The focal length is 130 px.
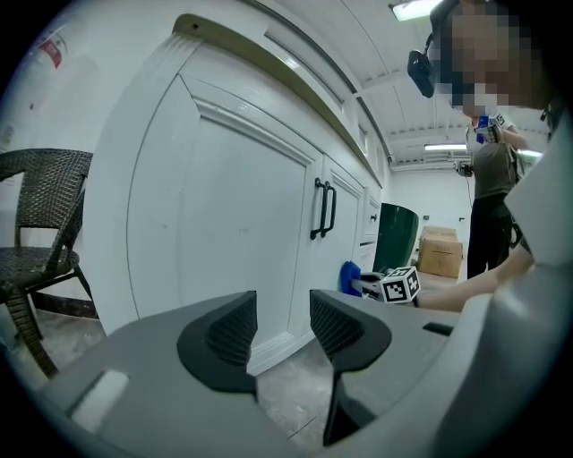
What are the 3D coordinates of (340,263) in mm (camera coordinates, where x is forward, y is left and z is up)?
(387, -168, -114)

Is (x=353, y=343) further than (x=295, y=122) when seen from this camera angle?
No

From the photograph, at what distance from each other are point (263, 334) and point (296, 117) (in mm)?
410

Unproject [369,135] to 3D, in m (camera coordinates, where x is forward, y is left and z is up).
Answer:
(2.351, -1.835, 1.992)

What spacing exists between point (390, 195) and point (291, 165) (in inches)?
188.54

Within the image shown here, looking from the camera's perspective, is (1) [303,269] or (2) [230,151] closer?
(2) [230,151]

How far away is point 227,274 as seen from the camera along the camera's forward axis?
16.2 cm

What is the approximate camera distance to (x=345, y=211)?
0.38 metres

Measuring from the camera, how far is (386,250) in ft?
2.89

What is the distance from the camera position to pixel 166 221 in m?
0.11

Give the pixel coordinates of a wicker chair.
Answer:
(41,233)

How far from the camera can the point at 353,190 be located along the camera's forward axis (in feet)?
1.32

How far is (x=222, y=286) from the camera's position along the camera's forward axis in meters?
0.16

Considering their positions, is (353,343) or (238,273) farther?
(238,273)

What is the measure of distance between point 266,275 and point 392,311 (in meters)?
0.17

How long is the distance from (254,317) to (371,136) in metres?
3.58

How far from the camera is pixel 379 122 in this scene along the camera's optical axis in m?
2.09

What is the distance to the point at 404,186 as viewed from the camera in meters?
3.30
